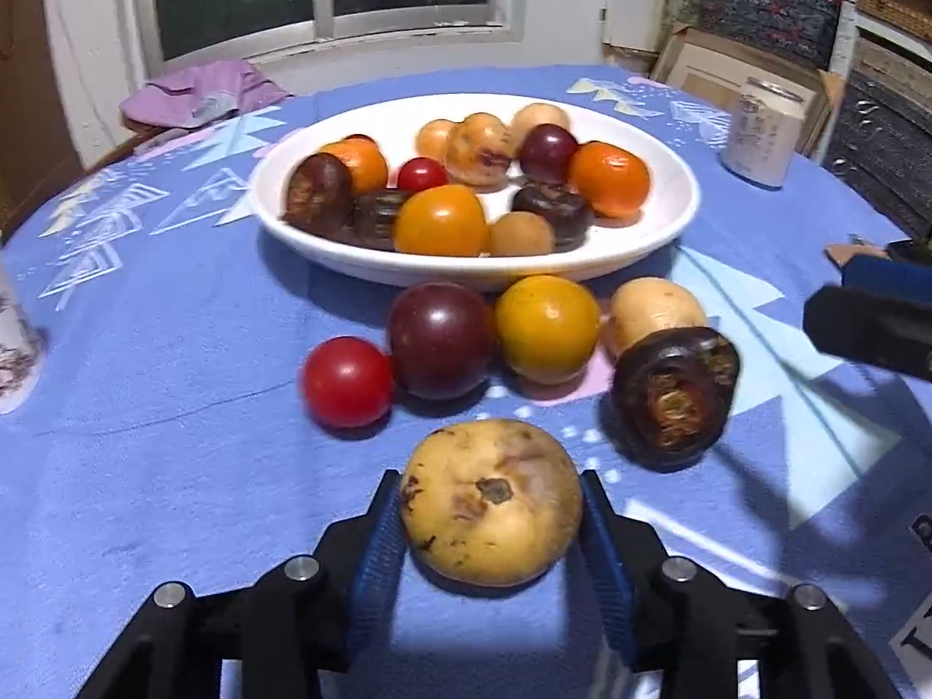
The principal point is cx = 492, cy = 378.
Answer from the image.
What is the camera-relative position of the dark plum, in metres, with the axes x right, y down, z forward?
(-0.014, -0.010, 0.139)
